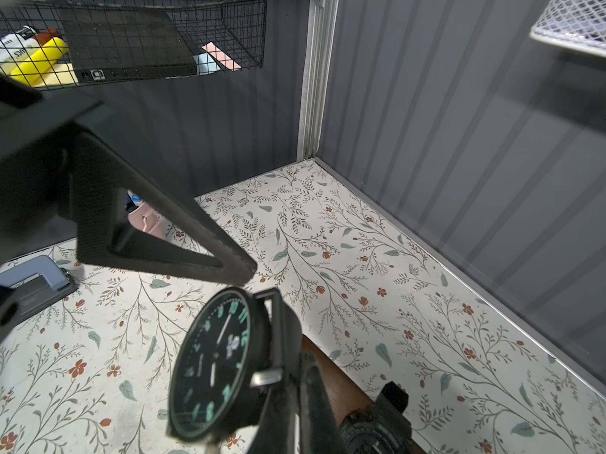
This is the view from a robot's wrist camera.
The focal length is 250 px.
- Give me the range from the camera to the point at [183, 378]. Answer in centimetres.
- approx. 9.0 centimetres
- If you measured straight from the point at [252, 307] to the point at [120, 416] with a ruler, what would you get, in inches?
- approx. 13.6 inches
